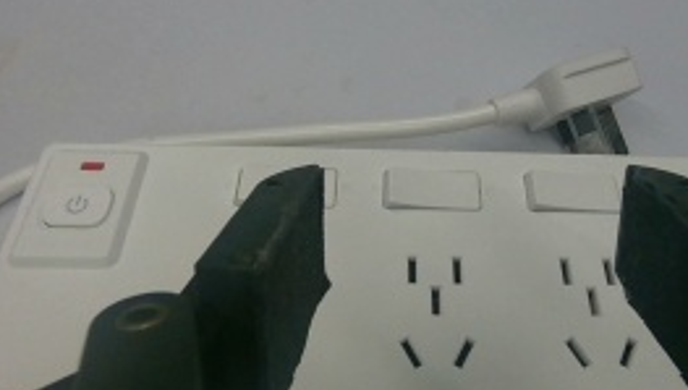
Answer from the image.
Prompt: Which object has the greater depth, the spot at pixel <304, 82> or the plug seen at <579, 92>?
Response: The spot at pixel <304, 82> is farther.

Prompt: In terms of distance from the camera, does the spot at pixel <226, 388> exceed the spot at pixel <22, 341>?
Response: no

Prompt: Range to the power strip seen at <430, 291>? In centimetres, please.
Response: Depth: 15.6 cm.

Prompt: Could you estimate how far the spot at pixel <623, 372> is from the camera? In centimetres, please.
Response: I'd say 14.0 cm.

Prompt: Which object lies further away from the lens, the spot at pixel <422, 142> or the spot at pixel <422, 213>?
Response: That would be the spot at pixel <422, 142>.

Prompt: How far is the power button seen at <77, 208> from where the picture was taken? In centimetres, please.
Response: The depth is 17.5 cm.

Prompt: What is the distance between the camera and the spot at pixel <341, 134>? In centimetres, please.
Response: Depth: 19.8 cm.

